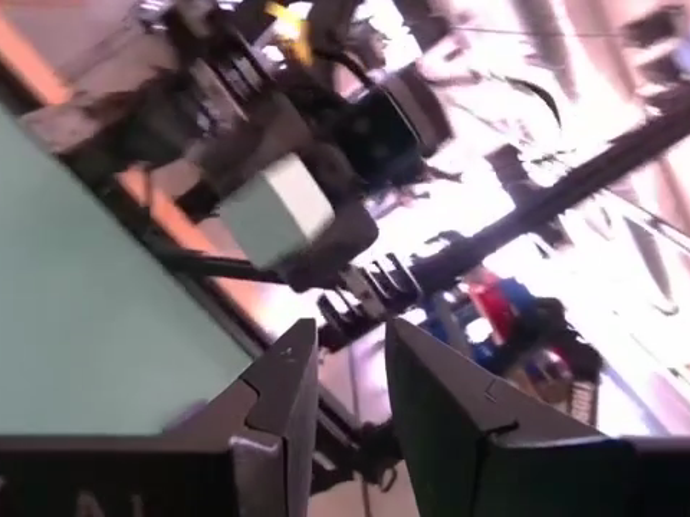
(1) What is the distance between the camera and the point at (79, 303)?
Solution: 43.2 centimeters
(2) Distance, the point at (342, 427) to the point at (79, 303)?
Solution: 48.2 centimeters
(3) Kindly provide the distance between the point at (265, 318) and the point at (55, 299).
Solution: 35.3 centimeters
